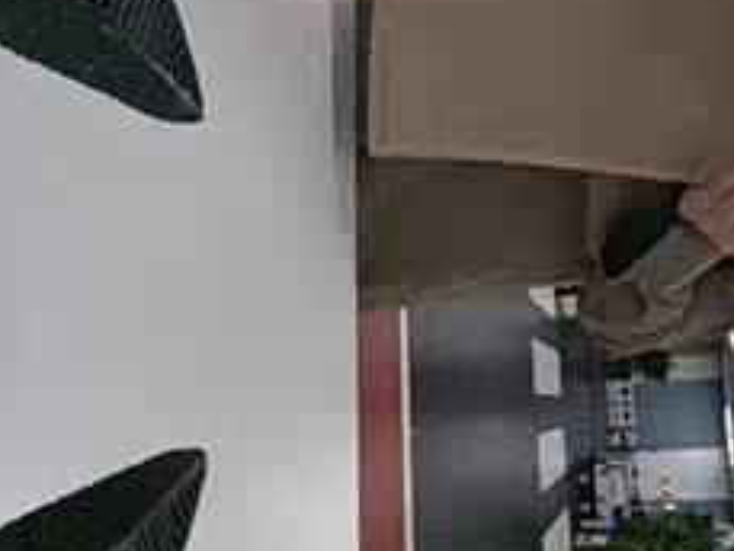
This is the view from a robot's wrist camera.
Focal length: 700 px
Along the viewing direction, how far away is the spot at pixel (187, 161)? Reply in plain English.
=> The distance between the lens and the spot at pixel (187, 161) is 0.488 meters.
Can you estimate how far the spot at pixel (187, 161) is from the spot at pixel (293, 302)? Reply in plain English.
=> Measured in 3D, the distance from the spot at pixel (293, 302) to the spot at pixel (187, 161) is 0.162 meters.
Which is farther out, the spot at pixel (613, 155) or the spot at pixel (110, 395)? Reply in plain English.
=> Of the pair the spot at pixel (613, 155) and the spot at pixel (110, 395), the one farther out is the spot at pixel (613, 155).
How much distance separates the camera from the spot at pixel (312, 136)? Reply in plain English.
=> From the viewpoint of this photo, the spot at pixel (312, 136) is 0.665 meters away.
